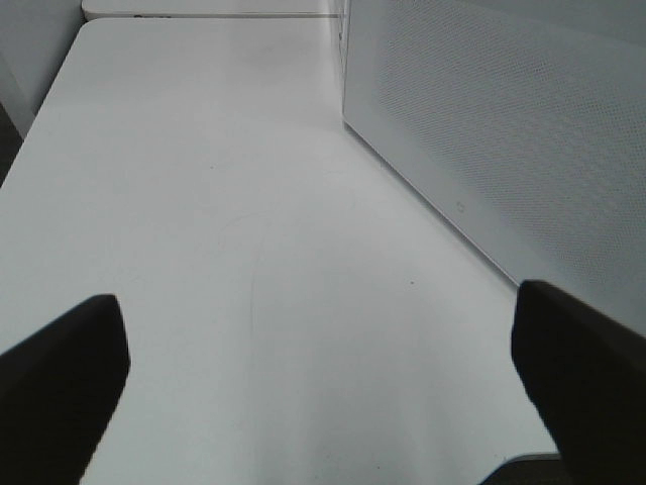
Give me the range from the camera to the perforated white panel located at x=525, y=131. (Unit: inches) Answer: 13.0
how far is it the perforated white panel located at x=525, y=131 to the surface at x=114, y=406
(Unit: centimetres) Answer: 29.9
